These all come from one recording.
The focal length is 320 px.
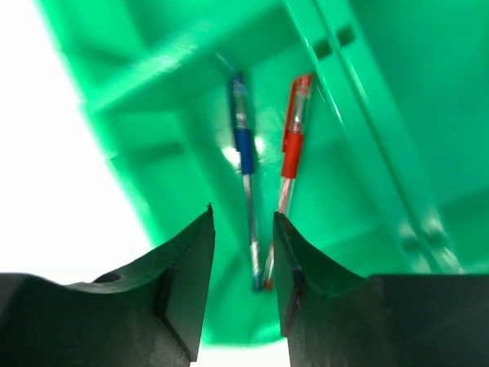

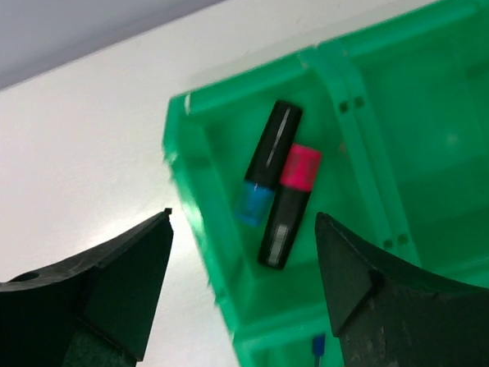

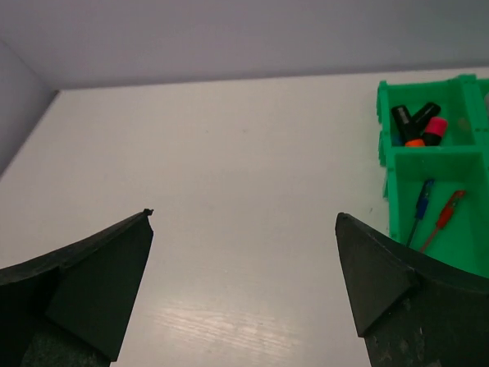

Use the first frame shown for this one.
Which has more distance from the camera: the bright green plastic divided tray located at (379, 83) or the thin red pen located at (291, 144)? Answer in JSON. {"estimate": "thin red pen"}
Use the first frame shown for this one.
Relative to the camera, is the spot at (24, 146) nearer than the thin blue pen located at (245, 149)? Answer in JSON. {"estimate": false}
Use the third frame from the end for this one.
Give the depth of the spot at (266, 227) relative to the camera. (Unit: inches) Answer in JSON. {"estimate_in": 8.9}
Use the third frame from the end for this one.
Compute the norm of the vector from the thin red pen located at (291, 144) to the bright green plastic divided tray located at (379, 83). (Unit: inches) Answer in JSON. {"estimate_in": 3.4}
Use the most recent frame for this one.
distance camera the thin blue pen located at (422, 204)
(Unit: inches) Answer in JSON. {"estimate_in": 17.3}
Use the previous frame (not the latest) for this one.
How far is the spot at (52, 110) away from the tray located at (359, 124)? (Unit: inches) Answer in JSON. {"estimate_in": 10.6}
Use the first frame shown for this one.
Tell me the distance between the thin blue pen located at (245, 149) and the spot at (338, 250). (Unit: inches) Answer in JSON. {"estimate_in": 3.6}
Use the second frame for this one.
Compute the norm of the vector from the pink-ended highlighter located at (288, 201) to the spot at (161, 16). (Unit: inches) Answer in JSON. {"estimate_in": 7.7}
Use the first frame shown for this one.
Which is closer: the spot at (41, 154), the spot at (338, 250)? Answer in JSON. {"estimate": "spot at (338, 250)"}
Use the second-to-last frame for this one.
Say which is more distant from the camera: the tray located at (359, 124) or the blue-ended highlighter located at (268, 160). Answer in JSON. {"estimate": "blue-ended highlighter"}
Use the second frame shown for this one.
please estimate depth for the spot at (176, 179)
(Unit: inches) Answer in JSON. {"estimate_in": 8.2}
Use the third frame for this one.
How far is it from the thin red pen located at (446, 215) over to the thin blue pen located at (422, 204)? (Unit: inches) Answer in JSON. {"estimate_in": 1.3}
